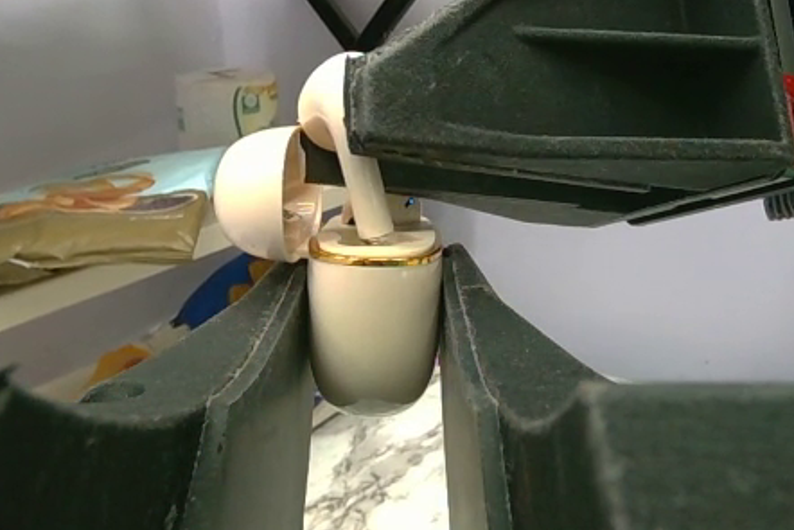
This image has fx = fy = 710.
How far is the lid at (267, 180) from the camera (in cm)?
12.9
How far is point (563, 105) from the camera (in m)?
0.121
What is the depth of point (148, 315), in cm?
85.4
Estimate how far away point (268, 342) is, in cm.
8.7
